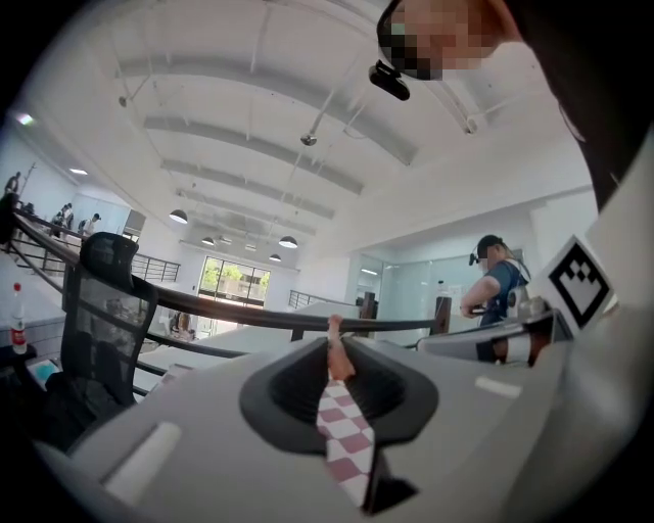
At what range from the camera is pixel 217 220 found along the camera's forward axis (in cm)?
458.8

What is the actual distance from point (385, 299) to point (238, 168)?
16.861ft

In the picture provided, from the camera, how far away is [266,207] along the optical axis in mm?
4411

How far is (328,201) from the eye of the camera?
13.447 ft

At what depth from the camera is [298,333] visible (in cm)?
71.4

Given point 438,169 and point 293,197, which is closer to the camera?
point 438,169

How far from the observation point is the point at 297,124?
79.42 inches

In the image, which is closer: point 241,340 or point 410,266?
point 241,340

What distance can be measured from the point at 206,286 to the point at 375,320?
19.885 ft

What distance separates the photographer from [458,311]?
2694 millimetres

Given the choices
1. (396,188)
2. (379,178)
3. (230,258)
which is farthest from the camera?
(230,258)

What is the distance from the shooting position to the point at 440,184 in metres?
1.72

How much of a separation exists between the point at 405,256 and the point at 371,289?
1340mm

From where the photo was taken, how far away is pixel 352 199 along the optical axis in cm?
382.0

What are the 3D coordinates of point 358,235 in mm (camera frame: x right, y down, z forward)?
(612, -562, 3294)

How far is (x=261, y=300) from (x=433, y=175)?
19.463 ft

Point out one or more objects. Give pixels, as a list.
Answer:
- shrimp [334,351]

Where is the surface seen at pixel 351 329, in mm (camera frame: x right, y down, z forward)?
(121, 397, 842)
